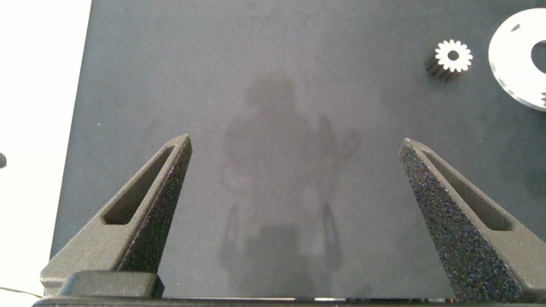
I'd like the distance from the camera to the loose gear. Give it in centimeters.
32.8 cm.
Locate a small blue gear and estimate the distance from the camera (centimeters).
Not visible.
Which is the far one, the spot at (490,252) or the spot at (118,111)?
The spot at (118,111).
